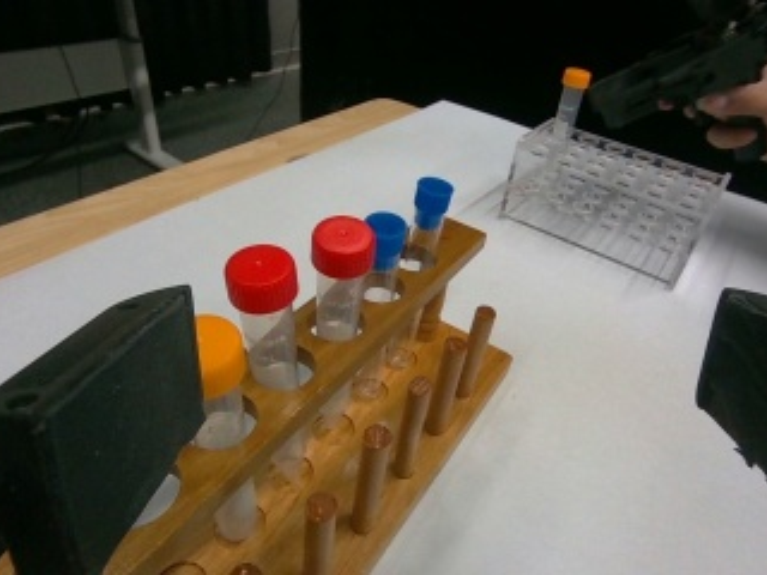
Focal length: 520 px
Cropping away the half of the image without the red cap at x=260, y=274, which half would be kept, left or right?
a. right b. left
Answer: b.
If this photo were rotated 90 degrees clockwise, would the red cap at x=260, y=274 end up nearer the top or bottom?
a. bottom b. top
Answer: b.
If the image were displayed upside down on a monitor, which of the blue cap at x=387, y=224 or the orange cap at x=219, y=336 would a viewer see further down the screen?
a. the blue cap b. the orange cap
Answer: a.
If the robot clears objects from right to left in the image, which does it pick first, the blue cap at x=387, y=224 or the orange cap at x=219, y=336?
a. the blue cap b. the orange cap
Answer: a.
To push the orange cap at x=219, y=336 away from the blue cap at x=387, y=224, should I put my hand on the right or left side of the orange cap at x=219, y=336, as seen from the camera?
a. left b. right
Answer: b.
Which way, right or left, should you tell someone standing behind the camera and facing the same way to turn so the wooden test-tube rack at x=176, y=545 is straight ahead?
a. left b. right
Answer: a.
